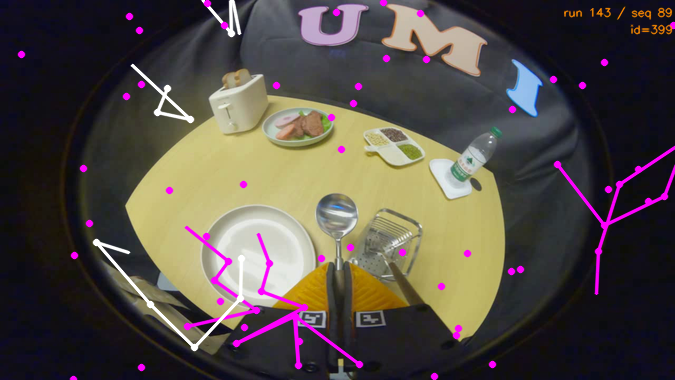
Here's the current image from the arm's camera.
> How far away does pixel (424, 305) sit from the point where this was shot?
63 mm
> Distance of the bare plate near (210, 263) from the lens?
222 mm
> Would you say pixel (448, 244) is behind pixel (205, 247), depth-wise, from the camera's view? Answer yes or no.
yes
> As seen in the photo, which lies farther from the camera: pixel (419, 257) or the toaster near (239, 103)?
the toaster near (239, 103)
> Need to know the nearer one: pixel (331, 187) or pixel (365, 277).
pixel (365, 277)
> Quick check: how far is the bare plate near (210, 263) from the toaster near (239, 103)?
447 mm
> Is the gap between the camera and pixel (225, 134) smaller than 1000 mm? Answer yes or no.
yes
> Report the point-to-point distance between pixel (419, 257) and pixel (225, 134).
669 mm
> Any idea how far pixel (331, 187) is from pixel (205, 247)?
292 mm
